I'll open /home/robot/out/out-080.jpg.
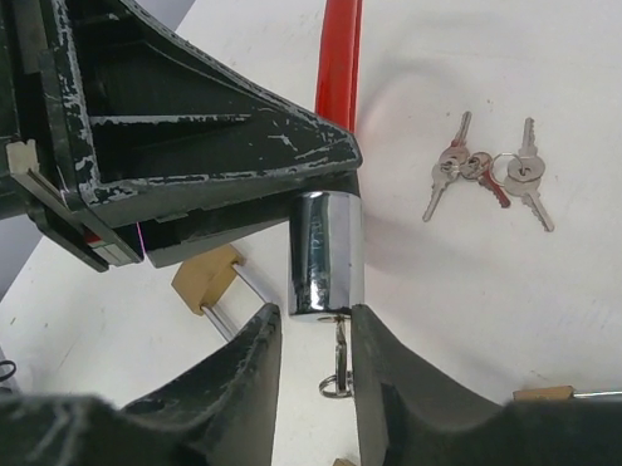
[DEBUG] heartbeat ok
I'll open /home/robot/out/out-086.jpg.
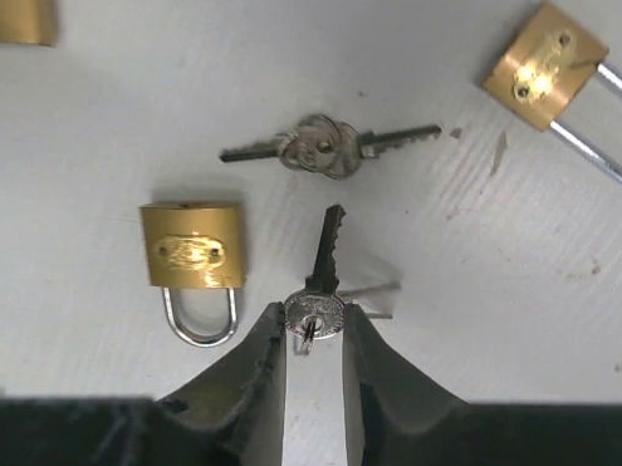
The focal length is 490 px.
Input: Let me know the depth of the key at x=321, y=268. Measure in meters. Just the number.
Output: 0.145
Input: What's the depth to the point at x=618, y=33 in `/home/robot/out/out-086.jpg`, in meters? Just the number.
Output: 0.155
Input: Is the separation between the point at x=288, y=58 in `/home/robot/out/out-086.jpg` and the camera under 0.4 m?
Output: yes
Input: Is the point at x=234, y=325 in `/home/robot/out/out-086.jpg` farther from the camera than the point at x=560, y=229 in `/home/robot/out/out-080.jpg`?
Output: no
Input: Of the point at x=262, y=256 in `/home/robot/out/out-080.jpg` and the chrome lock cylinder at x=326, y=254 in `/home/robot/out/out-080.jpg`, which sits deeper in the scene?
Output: point at x=262, y=256 in `/home/robot/out/out-080.jpg`
